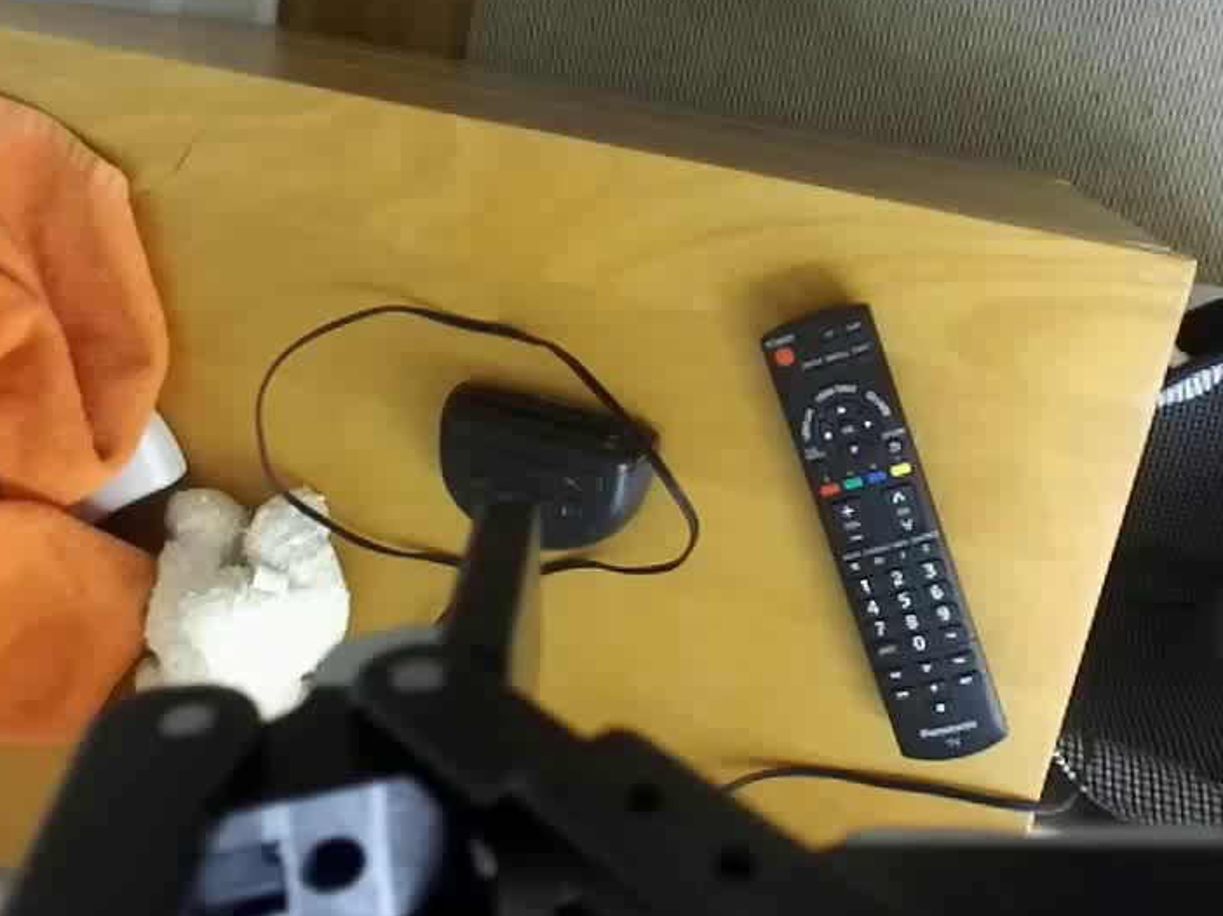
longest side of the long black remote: 0.209 metres
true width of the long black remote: 0.047 metres
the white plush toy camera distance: 0.592 metres
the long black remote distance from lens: 0.546 metres
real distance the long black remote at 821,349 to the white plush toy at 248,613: 0.289 metres
